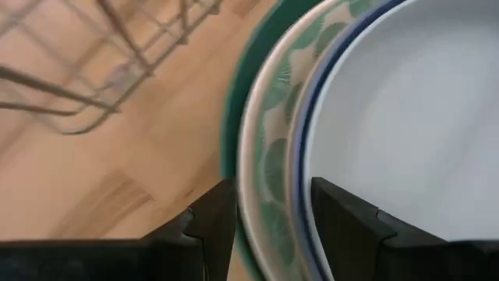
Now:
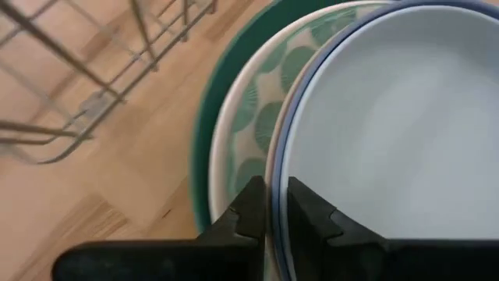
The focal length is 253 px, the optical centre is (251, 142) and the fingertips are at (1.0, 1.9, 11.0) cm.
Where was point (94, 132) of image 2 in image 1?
[120, 106]
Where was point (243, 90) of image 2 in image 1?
[279, 68]
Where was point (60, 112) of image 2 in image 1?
[86, 83]
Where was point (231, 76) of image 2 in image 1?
[266, 53]
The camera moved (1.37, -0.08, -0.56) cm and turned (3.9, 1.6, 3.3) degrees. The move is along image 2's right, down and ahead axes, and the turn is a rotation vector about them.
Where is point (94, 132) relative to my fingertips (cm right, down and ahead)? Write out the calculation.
Same point in image 1: (120, 106)
Lens distortion: small
Corrected for the turn = (120, 106) rotated by (-3.9, -1.6, -3.3) degrees = (110, 131)
Shift in x = 110 − 94 = 16 px
Pixels from centre = 110 − 251 = -141 px
Depth = (focal length × move right − pixels from centre × move ahead) ÷ shift = (253 × 1.37 − (-141) × (-0.56)) ÷ 16 = (346.61 − 78.96) ÷ 16 = 267.65 ÷ 16 = 16.7 cm
Right of the camera = (x − centre x) × depth ÷ focal length = (94 − 251) × 16.7 ÷ 253 = -10.4 cm
Down from the camera = (y − centre y) × depth ÷ focal length = (132 − 142) × 16.7 ÷ 253 = -0.7 cm
From the fingertips = (right, down, depth) − fingertips = (-10.4, -0.7, 16.7) − (1.0, 1.9, 11.0) = (-11.4, -2.6, 5.7) cm
Between the fingers? no
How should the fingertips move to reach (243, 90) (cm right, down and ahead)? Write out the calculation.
Same point in image 1: (279, 68)
Lens distortion: small
Corrected for the turn = (279, 68) rotated by (-3.9, -1.6, -3.3) degrees = (268, 85)
Shift in x = 268 − 243 = 25 px
Pixels from centre = 268 − 251 = 17 px
Depth = (focal length × move right − pixels from centre × move ahead) ÷ shift = (253 × 1.37 − 17 × (-0.56)) ÷ 25 = (346.61 − (-9.52)) ÷ 25 = 356.13 ÷ 25 = 14.2 cm
Right of the camera = (x − centre x) × depth ÷ focal length = (243 − 251) × 14.2 ÷ 253 = -0.4 cm
Down from the camera = (y − centre y) × depth ÷ focal length = (90 − 142) × 14.2 ÷ 253 = -2.9 cm
From the fingertips = (right, down, depth) − fingertips = (-0.4, -2.9, 14.2) − (1.0, 1.9, 11.0) = (-1.4, -4.8, 3.2) cm
Between the fingers? no
